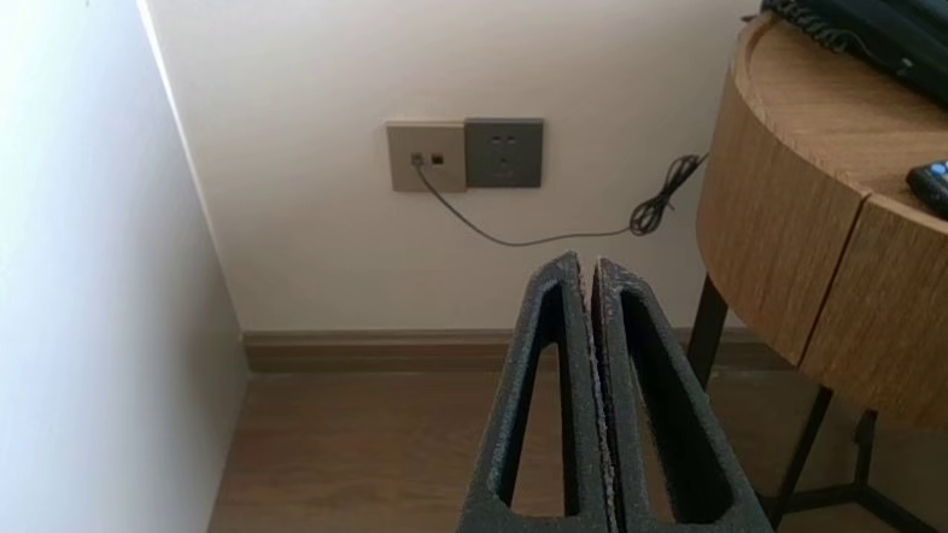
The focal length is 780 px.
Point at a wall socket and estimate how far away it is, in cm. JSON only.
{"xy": [422, 141], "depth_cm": 84.6}
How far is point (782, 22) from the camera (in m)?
0.688
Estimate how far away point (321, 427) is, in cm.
100.8
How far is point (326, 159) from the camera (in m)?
0.846
